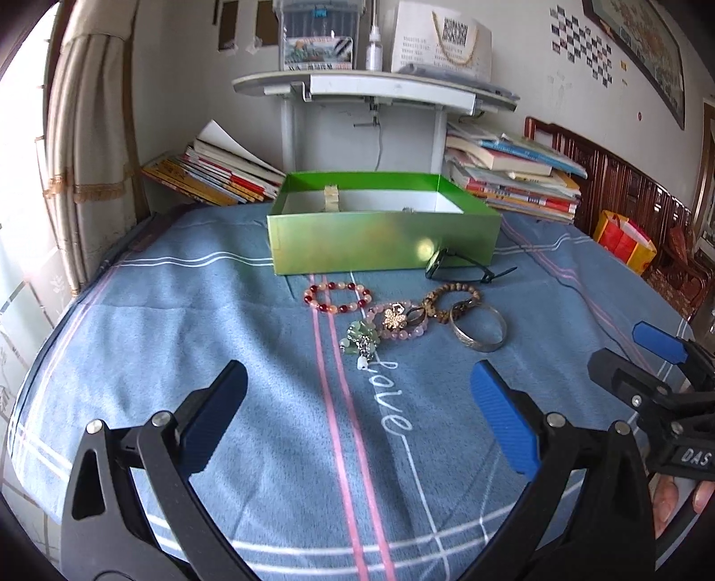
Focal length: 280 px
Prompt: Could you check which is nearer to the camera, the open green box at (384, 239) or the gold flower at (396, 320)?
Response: The gold flower

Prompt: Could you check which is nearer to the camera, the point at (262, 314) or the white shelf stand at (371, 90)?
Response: The point at (262, 314)

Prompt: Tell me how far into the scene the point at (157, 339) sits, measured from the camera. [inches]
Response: About 8 inches

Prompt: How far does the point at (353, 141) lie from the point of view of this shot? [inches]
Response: About 24 inches

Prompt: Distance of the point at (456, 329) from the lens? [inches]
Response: About 9 inches

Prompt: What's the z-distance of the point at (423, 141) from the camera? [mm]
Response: About 617 millimeters

